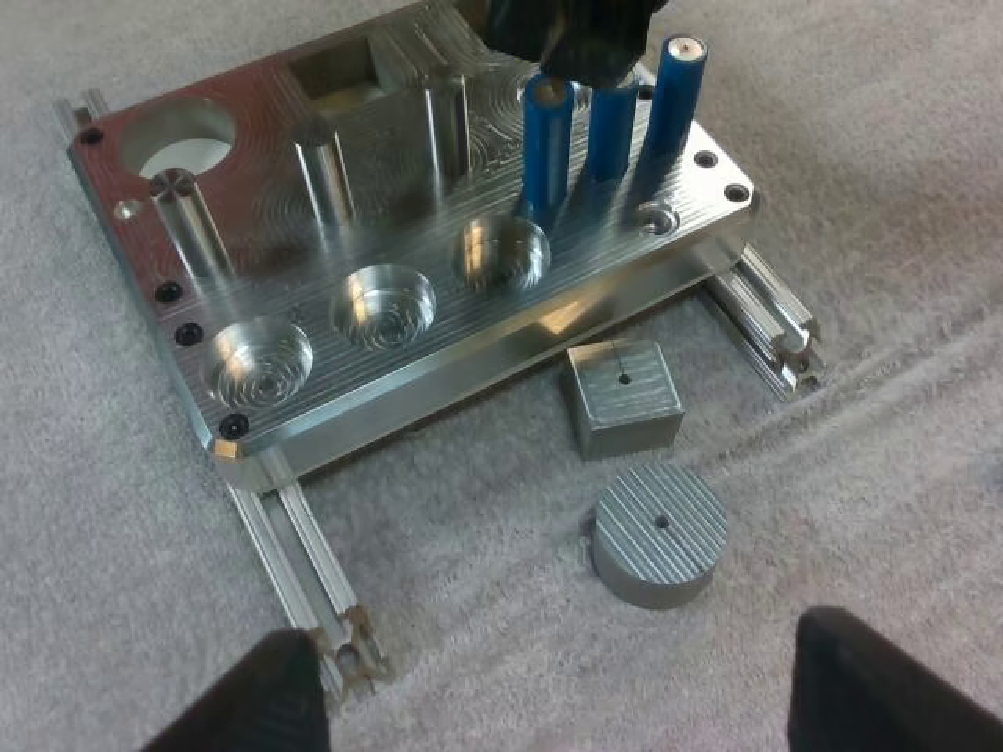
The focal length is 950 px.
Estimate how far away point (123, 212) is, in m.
0.391
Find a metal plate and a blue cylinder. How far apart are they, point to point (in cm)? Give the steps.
Metal plate: at (322, 383), depth: about 35.4 cm
Blue cylinder: at (549, 101), depth: about 35.2 cm
Offset in the image plane: about 13.4 cm
Depth offset = 35.4 - 35.2 = 0.2 cm
Distance = sqrt(offset in the image plane^2 + depth offset^2) = sqrt(13.4^2 + 0.2^2) = 13.4 cm
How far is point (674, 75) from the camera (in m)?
0.378
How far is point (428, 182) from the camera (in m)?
0.402
